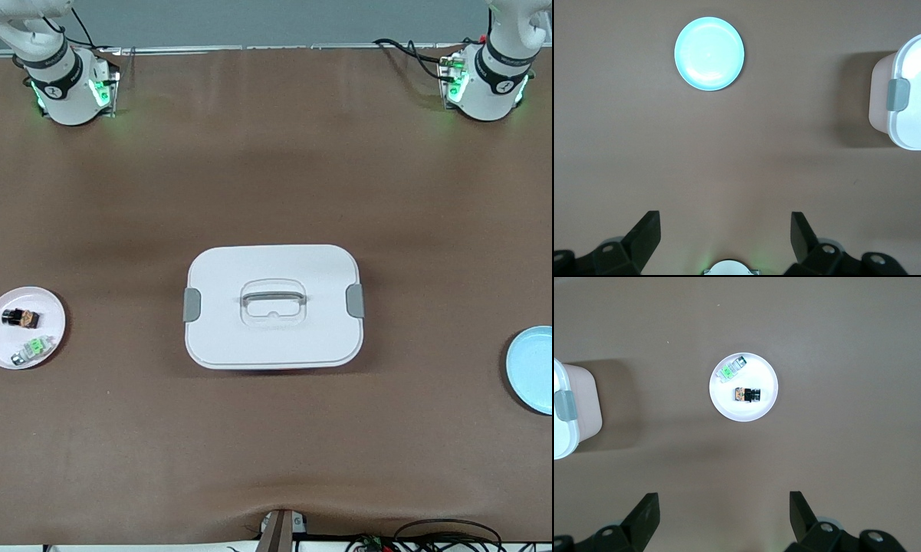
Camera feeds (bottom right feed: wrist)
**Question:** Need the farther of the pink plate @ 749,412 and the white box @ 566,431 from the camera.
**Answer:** pink plate

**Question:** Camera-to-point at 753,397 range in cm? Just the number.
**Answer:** 60.0

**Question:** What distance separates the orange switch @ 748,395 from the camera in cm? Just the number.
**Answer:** 60.0

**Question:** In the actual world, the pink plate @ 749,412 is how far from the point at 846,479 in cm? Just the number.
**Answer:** 34.6

